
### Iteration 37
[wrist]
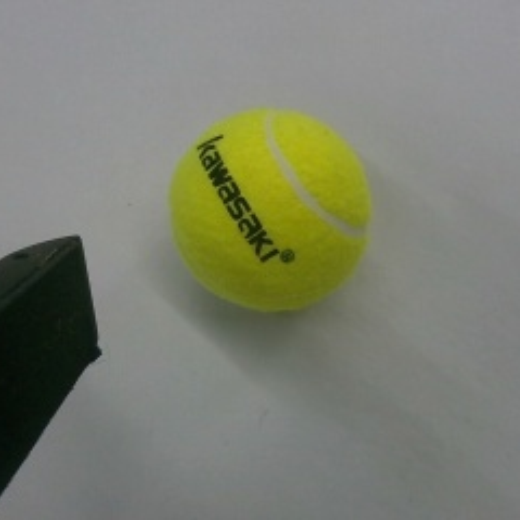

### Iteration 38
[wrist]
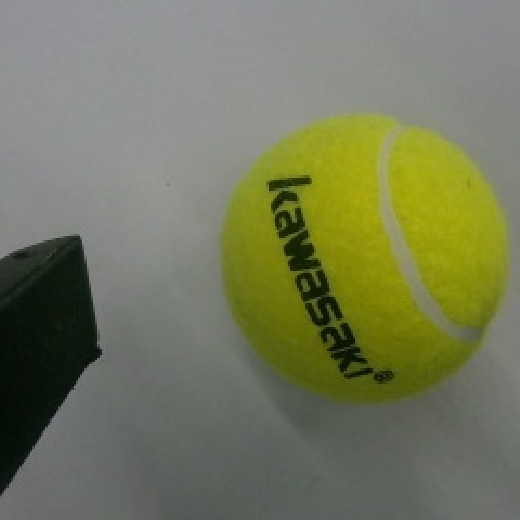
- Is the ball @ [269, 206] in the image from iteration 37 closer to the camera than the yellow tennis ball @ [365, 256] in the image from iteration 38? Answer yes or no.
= no
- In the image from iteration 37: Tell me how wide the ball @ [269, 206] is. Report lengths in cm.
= 6.0
